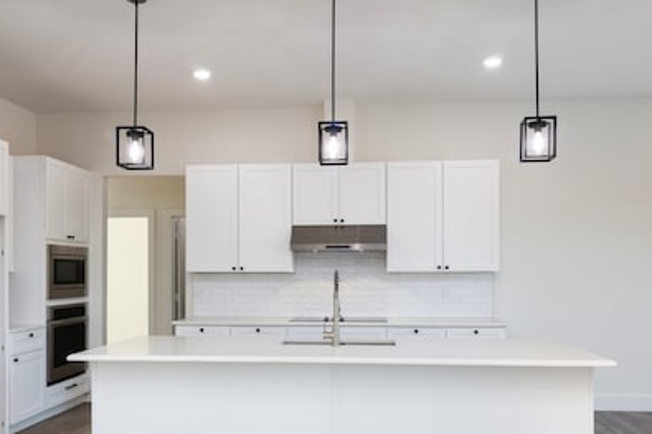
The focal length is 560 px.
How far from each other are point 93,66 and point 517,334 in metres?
4.46

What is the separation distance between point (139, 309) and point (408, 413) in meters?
5.27

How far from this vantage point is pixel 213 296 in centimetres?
558

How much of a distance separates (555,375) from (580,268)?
2713mm

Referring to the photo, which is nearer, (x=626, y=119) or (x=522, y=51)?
(x=522, y=51)

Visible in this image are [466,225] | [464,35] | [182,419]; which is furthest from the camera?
[466,225]

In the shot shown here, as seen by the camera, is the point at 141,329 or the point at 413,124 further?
the point at 141,329

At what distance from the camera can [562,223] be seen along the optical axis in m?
5.43

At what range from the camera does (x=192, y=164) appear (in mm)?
5738

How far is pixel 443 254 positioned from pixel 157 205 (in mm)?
3969

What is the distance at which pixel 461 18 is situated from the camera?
12.4ft

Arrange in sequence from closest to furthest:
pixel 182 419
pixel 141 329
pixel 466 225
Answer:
pixel 182 419 → pixel 466 225 → pixel 141 329

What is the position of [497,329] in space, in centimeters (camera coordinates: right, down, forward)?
(150, 99, 480)

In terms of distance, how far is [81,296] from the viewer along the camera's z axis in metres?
5.37

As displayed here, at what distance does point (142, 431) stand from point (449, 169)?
11.3 feet

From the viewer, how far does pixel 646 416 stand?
16.3 feet

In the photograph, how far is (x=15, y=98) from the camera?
212 inches

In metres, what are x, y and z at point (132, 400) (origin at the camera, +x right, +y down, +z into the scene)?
(-1.14, 1.08, 3.17)

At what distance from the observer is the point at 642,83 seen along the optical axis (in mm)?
5073

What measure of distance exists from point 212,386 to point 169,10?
236 cm

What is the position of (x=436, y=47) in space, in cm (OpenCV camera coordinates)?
(81, -123, 422)

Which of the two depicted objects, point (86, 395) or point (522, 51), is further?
point (86, 395)

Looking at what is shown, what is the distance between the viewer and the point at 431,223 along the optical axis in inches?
203
